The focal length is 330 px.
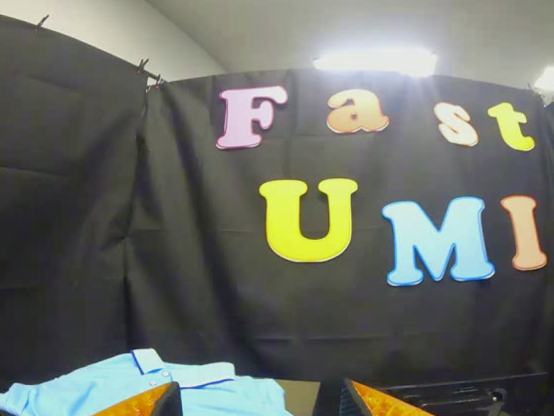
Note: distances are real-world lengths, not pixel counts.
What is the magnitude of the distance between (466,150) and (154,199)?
1.131 meters

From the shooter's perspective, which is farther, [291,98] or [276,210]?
[291,98]

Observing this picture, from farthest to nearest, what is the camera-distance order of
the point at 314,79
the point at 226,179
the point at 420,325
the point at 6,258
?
the point at 314,79 → the point at 226,179 → the point at 420,325 → the point at 6,258

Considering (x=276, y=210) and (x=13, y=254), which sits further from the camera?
(x=276, y=210)

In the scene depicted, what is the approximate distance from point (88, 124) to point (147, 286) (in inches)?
26.59

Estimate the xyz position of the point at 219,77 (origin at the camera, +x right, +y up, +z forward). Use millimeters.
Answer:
(-237, 652, 1282)

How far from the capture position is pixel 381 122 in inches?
44.80

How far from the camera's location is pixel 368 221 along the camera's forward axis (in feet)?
3.329

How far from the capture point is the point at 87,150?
3.106 ft

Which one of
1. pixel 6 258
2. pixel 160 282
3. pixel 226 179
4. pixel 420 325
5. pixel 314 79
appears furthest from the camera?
pixel 314 79

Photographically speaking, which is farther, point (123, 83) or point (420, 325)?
point (123, 83)

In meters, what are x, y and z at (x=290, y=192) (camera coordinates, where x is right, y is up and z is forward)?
(0.047, 0.061, 1.095)

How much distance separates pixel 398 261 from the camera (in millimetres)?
946

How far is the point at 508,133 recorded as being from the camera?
3.444ft

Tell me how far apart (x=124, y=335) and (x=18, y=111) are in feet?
2.965

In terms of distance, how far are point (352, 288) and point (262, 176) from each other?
523 millimetres

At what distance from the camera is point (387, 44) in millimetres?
2314

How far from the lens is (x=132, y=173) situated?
3.599ft

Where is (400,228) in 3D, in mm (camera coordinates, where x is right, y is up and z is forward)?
(390, -64, 979)

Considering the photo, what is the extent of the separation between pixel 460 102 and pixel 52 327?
169.6 centimetres

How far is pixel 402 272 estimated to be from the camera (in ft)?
3.054

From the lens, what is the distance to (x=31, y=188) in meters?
0.733

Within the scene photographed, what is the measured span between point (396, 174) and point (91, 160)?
3.344 ft
